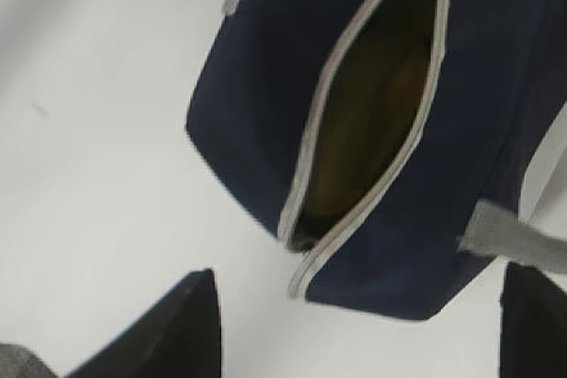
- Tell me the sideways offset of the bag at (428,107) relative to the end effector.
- right by 3.3 centimetres
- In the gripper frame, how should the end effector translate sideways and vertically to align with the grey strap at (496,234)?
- right by 5.6 centimetres, down by 4.7 centimetres
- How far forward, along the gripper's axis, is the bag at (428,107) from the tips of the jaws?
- about 15.9 centimetres
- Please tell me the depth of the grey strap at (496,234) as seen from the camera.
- about 24.4 centimetres
